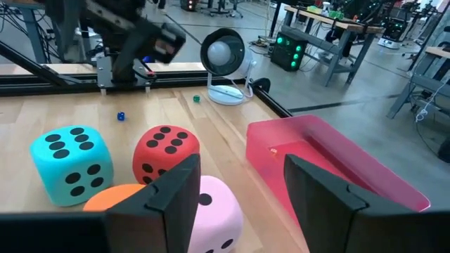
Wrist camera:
The side of the gripper that the pink die at pixel x=219, y=217 is on is the left.
Moving straight along its axis, the tool tip reaches the level of the pink die at pixel x=219, y=217 after 97 mm.
In the gripper's camera frame, the direction toward the pink die at pixel x=219, y=217 is down.
Looking down the gripper's axis, the fingertips are behind the red die at pixel x=167, y=143 by 202 mm.
For alignment with the red die at pixel x=167, y=143, the direction of travel is left.
